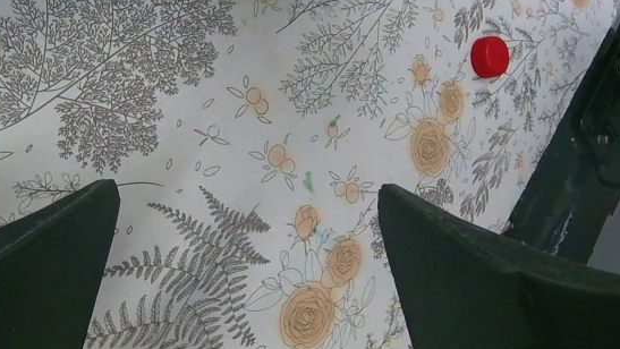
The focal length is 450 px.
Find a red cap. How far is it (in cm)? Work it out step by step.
Location: (490, 52)
Endpoints: (490, 36), (490, 77)
Span in pixels = 77 - 36 = 41 px
Real span ~ 3.1 cm
Depth = focal length * real span / span in pixels = 450 * 3.1 / 41 = 34.0 cm
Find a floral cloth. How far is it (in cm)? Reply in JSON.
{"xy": [251, 94], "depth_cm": 24.9}
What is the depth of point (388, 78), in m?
0.299
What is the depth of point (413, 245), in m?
0.118
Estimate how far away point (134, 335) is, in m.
0.216
